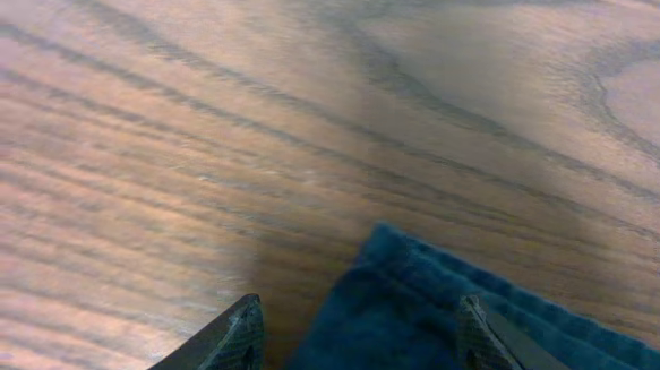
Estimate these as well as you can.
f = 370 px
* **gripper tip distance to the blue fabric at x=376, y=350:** 0.6 inches
